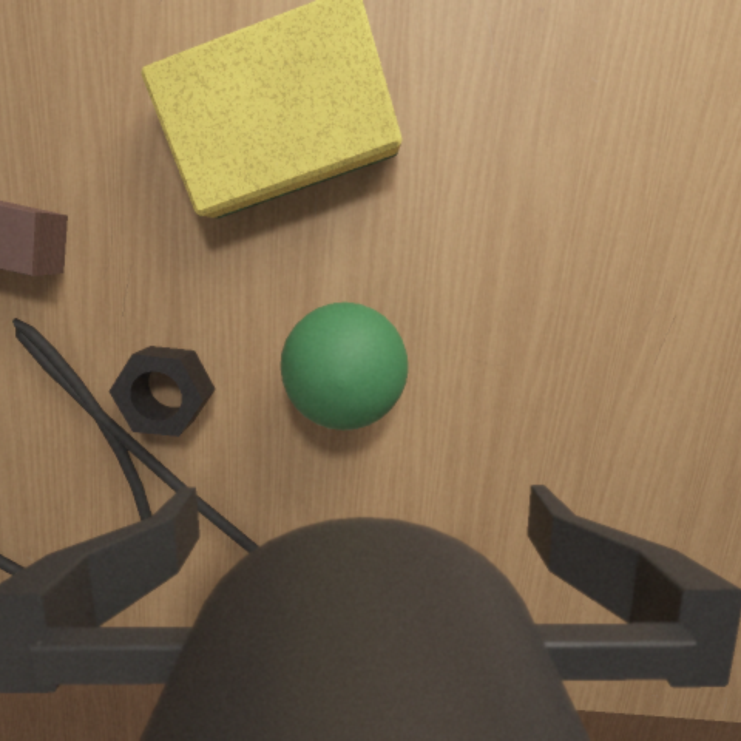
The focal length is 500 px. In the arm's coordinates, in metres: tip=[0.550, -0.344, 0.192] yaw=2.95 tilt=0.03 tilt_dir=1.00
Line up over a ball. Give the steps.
Ball: at (345, 366)
Spot straight below the gripper: (366, 406)
Gap right in the image ≈ -0.008 m
Gap up in the image ≈ 0.034 m
Image right, in the arm's axes = (cos(yaw), sin(yaw)) = (cos(2.95), sin(2.95)) = (-0.982, 0.190)
Image up, in the arm's axes = (-sin(yaw), cos(yaw)) = (-0.190, -0.982)
Move = gap right * image right + gap up * image up = -0.008 * (-0.982, 0.190) + 0.034 * (-0.190, -0.982) = (0.001, -0.035) m
New position = tip + move = (0.550, -0.344) + (0.001, -0.035) = (0.551, -0.379) m
Distance to move = sqrt(0.001^2 + (-0.035)^2) = 0.035 m
Lined up before the move (within 0.02 m)? 0.035 >= 0.02, so no
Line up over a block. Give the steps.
Block: at (5, 235)
Spot straight below the gripper: (366, 406)
Gap right in the image ≈ -0.154 m
Gap up in the image ≈ 0.085 m
Image right, in the arm's axes = (cos(yaw), sin(yaw)) = (cos(2.95), sin(2.95)) = (-0.982, 0.190)
Image up, in the arm's axes = (-sin(yaw), cos(yaw)) = (-0.190, -0.982)
Move = gap right * image right + gap up * image up = -0.154 * (-0.982, 0.190) + 0.085 * (-0.190, -0.982) = (0.135, -0.113) m
New position = tip + move = (0.550, -0.344) + (0.135, -0.113) = (0.685, -0.457) m
Distance to move = sqrt(0.135^2 + (-0.113)^2) = 0.176 m
Lined up before the move (within 0.02 m)? 0.176 >= 0.02, so no
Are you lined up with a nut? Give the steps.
Nut: at (142, 399)
Spot straight below the gripper: (366, 406)
Gap right in the image ≈ -0.110 m
Gap up in the image ≈ 0.007 m
Image right, in the arm's axes = (cos(yaw), sin(yaw)) = (cos(2.95), sin(2.95)) = (-0.982, 0.190)
Image up, in the arm's axes = (-sin(yaw), cos(yaw)) = (-0.190, -0.982)
Move = gap right * image right + gap up * image up = -0.110 * (-0.982, 0.190) + 0.007 * (-0.190, -0.982) = (0.107, -0.028) m
New position = tip + move = (0.550, -0.344) + (0.107, -0.028) = (0.657, -0.372) m
Distance to move = sqrt(0.107^2 + (-0.028)^2) = 0.111 m
Lined up (within 0.02 m)? 0.111 >= 0.02, so no
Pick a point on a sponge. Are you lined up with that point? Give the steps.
Sponge: at (275, 107)
Spot straight below the gripper: (366, 406)
Gap right in the image ≈ -0.035 m
Gap up in the image ≈ 0.134 m
Image right, in the arm's axes = (cos(yaw), sin(yaw)) = (cos(2.95), sin(2.95)) = (-0.982, 0.190)
Image up, in the arm's axes = (-sin(yaw), cos(yaw)) = (-0.190, -0.982)
Move = gap right * image right + gap up * image up = -0.035 * (-0.982, 0.190) + 0.134 * (-0.190, -0.982) = (0.009, -0.138) m
New position = tip + move = (0.550, -0.344) + (0.009, -0.138) = (0.559, -0.482) m
Distance to move = sqrt(0.009^2 + (-0.138)^2) = 0.138 m
Lined up (within 0.02 m)? 0.138 >= 0.02, so no
